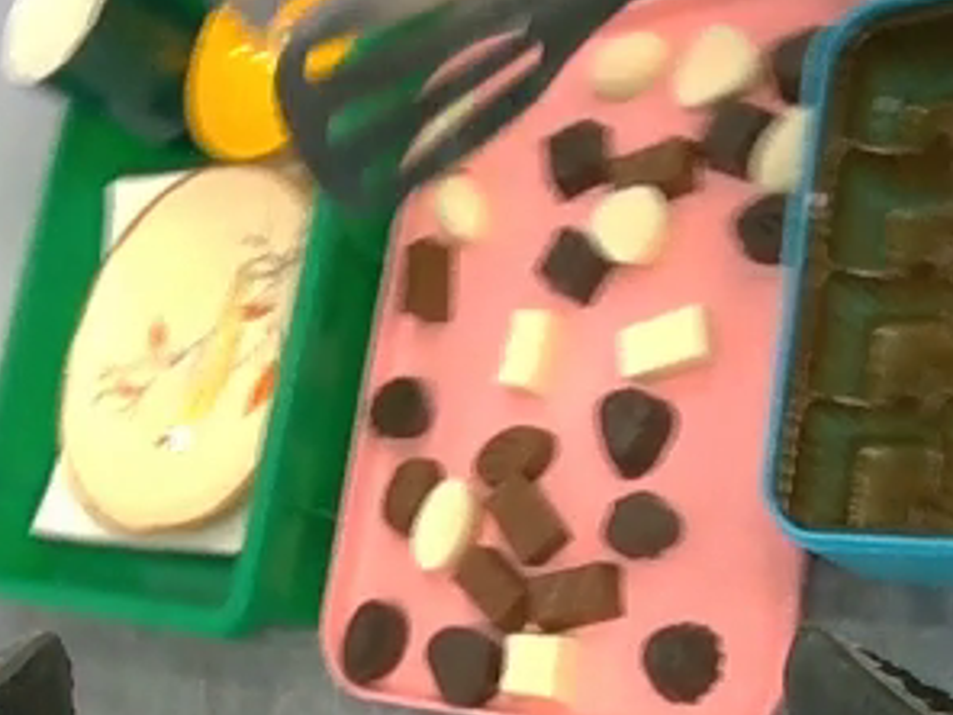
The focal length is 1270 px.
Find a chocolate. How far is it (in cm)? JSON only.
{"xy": [639, 423], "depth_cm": 48.0}
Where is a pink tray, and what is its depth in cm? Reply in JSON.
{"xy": [732, 574], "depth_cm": 45.5}
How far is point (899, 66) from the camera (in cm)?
42.3
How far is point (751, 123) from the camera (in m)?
0.48
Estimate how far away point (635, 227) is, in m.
0.50
